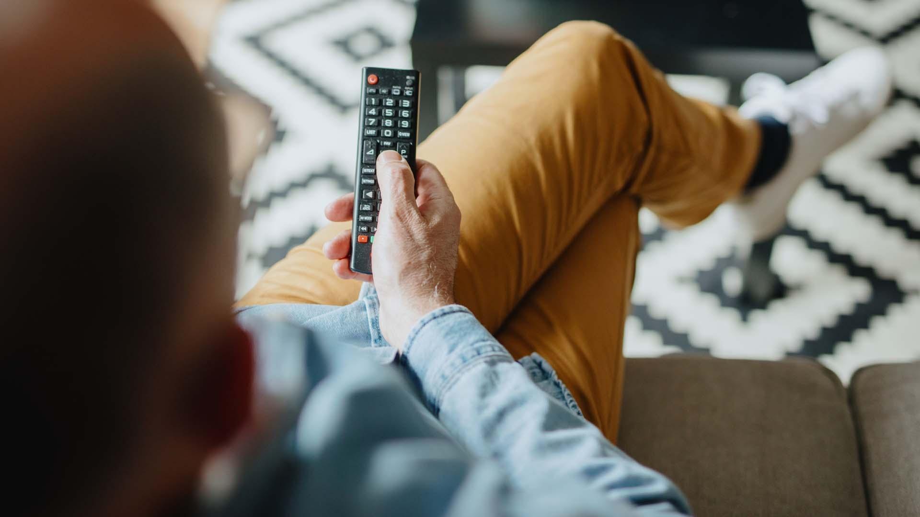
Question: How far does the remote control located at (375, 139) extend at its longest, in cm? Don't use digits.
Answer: seventeen centimetres

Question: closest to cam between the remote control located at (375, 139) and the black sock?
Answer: the remote control

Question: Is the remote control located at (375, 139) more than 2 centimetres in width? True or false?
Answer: true

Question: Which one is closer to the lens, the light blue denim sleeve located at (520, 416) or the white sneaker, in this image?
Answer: the light blue denim sleeve

